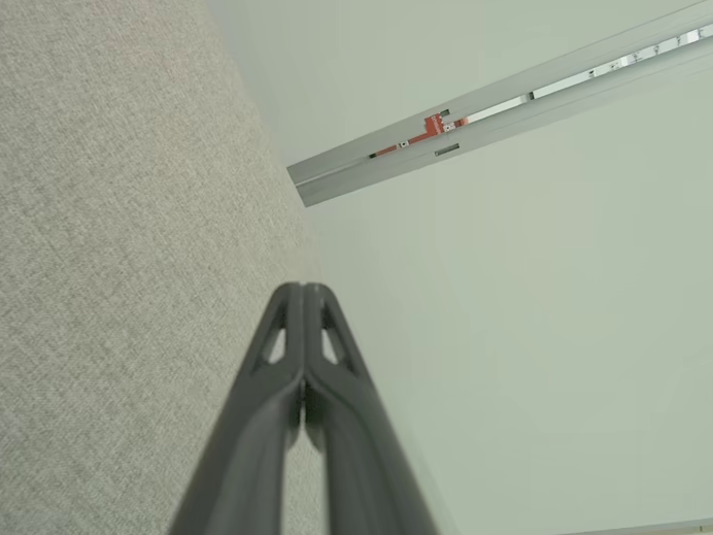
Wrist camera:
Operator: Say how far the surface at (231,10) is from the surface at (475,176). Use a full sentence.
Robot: The distance of the surface at (231,10) from the surface at (475,176) is about 421mm.
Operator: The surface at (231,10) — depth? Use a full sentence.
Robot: From the viewpoint of this photo, the surface at (231,10) is 669mm away.
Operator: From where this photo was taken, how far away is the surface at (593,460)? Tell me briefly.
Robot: The surface at (593,460) sits 1063mm from the camera.
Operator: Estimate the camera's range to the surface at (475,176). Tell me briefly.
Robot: The surface at (475,176) appears at a camera distance of 773mm.
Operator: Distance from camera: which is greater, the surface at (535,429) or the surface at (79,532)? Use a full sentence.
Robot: Comparing the surface at (79,532) and the surface at (535,429), the more distant object is the surface at (535,429).
